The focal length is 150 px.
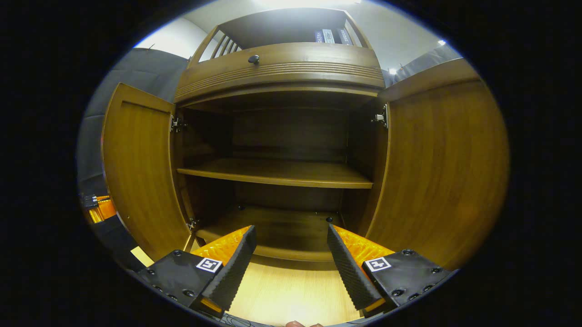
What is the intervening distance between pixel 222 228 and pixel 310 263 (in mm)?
369

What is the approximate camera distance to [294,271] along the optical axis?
15.19 inches

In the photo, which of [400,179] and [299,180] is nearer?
[400,179]

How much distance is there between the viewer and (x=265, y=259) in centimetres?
44.2

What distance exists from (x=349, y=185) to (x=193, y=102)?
1.536 ft

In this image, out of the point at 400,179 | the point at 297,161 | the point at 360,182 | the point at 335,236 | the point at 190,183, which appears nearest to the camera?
the point at 335,236

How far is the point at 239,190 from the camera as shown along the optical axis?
2.334 ft

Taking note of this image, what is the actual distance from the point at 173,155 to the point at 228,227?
0.367 meters

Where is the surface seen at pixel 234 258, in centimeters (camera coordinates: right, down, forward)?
(-4.1, 7.4, 7.9)

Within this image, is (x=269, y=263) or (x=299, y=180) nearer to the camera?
(x=299, y=180)

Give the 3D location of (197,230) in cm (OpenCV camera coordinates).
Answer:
(-36.2, 27.5, 41.9)

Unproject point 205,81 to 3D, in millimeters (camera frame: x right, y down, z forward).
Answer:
(-228, -254, 268)

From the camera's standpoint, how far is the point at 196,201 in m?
0.434

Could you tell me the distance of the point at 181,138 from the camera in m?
0.348

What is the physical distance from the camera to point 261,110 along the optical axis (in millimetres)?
616

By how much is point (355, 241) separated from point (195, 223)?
546 mm

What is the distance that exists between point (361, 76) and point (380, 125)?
0.419ft

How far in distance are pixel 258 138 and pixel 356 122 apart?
16.87 inches

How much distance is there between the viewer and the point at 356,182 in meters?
0.287

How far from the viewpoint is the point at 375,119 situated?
27.3cm

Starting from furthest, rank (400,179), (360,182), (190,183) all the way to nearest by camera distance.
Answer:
(190,183) > (360,182) > (400,179)

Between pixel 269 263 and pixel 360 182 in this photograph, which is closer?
pixel 360 182

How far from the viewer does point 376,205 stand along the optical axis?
255 mm
